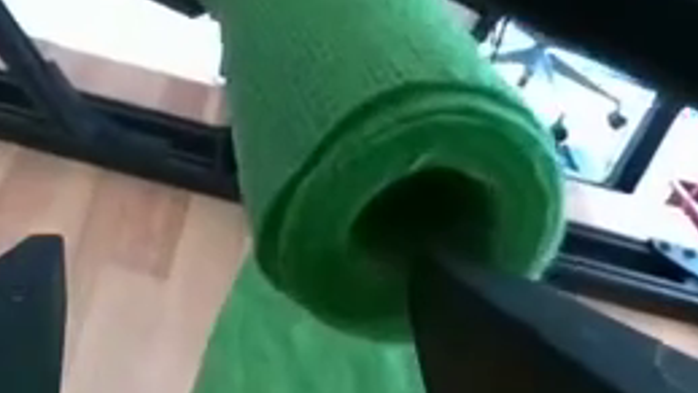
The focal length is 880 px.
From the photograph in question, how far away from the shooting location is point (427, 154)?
10.5cm

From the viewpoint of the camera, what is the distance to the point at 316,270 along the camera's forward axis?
11.1 centimetres

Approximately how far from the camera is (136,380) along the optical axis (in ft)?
1.517

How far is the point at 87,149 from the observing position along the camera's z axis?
614 mm

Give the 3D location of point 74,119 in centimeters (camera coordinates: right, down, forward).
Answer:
(-20.1, -5.5, 61.1)

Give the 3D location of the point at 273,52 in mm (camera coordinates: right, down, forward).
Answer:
(-11, -21, 126)

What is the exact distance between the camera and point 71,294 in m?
0.498

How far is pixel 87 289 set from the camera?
50.6 cm

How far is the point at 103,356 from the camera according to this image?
0.466 meters

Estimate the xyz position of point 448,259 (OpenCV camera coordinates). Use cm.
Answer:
(1.0, 0.7, 10.3)

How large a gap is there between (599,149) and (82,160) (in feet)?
8.213

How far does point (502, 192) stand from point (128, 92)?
0.640 meters

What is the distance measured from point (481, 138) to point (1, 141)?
565 millimetres

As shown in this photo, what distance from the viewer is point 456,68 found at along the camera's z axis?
10.8 centimetres

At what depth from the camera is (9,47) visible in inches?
23.05

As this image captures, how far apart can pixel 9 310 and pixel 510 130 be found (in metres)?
0.060

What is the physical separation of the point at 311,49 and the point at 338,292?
0.107 feet
